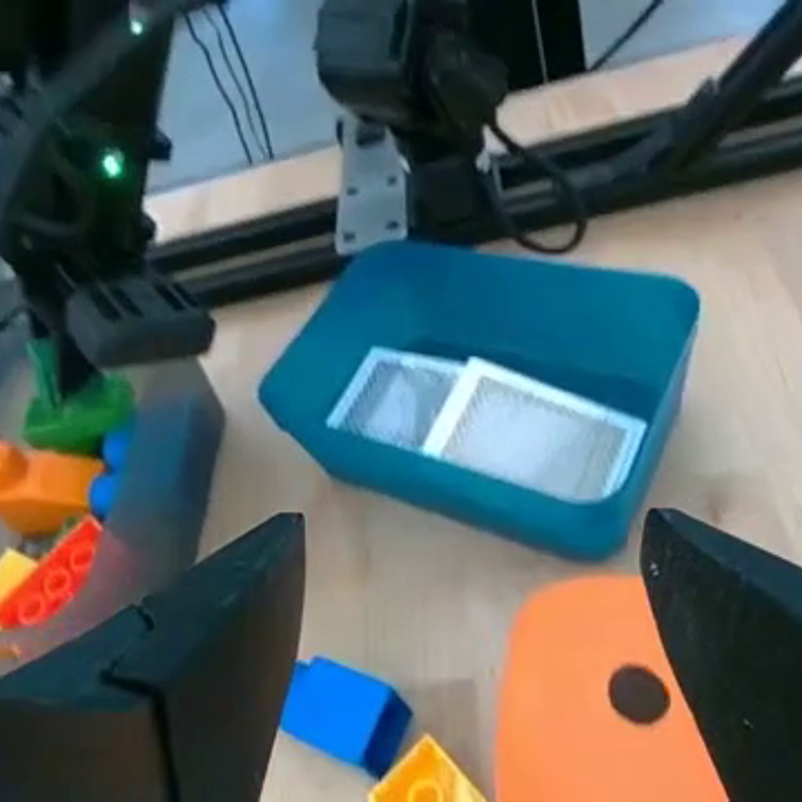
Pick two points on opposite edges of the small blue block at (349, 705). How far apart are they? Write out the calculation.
Actual size ~ 3.3 cm
Edges: (325, 754), (366, 673)
Apparent size = sqrt((366 - 325)**2 + (754 - 673)**2) = 91 px
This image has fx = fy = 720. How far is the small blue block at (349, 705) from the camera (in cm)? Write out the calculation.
Depth = focal length * actual size / apparent size = 720 * 3.3 / 91 = 26.1 cm
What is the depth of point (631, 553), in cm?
31.9
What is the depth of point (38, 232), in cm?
29.4
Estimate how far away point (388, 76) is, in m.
0.383
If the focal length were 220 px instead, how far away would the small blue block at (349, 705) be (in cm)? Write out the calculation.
Depth = focal length * actual size / apparent size = 220 * 3.3 / 91 = 8.0 cm
